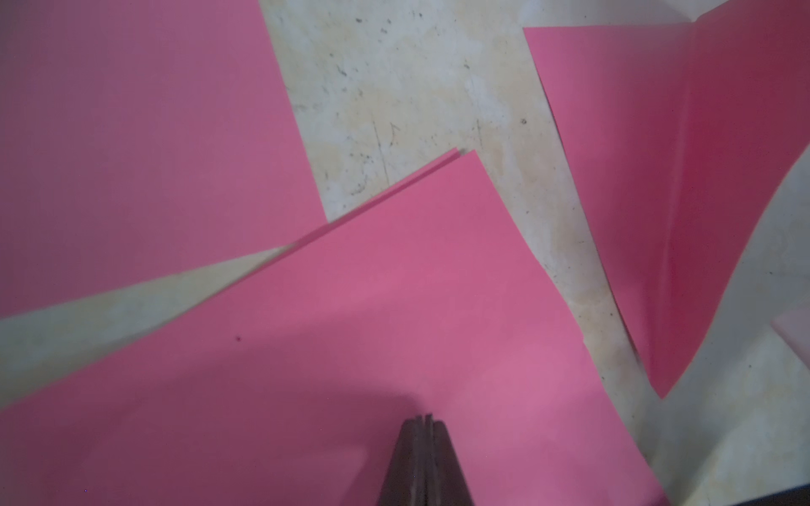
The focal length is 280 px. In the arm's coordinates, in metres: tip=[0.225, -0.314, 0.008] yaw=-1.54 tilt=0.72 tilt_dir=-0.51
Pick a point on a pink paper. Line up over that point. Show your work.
Pink paper: pixel (411, 315)
Where the gripper would land: (411, 423)
Error right in the image: about -0.001 m
Error up in the image: about 0.033 m
Image right, in the arm's axes = (cos(yaw), sin(yaw)) = (cos(-1.54), sin(-1.54)) = (0.031, -1.000)
Image up, in the arm's axes = (-sin(yaw), cos(yaw)) = (1.000, 0.031)
Move = error right * image right + error up * image up = -0.001 * (0.031, -1.000) + 0.033 * (1.000, 0.031) = (0.033, 0.002) m
Target = tip + move = (0.225, -0.314) + (0.033, 0.002) = (0.258, -0.312) m
Length of the move = sqrt(0.033^2 + 0.002^2) = 0.033 m
Lined up before the move (within 0.02 m)? 0.033 >= 0.02, so no
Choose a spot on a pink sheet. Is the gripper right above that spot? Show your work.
Pink sheet: pixel (156, 174)
Where the gripper would land: (411, 423)
Error right in the image: about -0.073 m
Error up in the image: about 0.068 m
Image right, in the arm's axes = (cos(yaw), sin(yaw)) = (cos(-1.54), sin(-1.54)) = (0.031, -1.000)
Image up, in the arm's axes = (-sin(yaw), cos(yaw)) = (1.000, 0.031)
Move = error right * image right + error up * image up = -0.073 * (0.031, -1.000) + 0.068 * (1.000, 0.031) = (0.066, 0.075) m
Target = tip + move = (0.225, -0.314) + (0.066, 0.075) = (0.291, -0.239) m
Length of the move = sqrt(0.066^2 + 0.075^2) = 0.100 m
Lined up (within 0.02 m)? 0.100 >= 0.02, so no
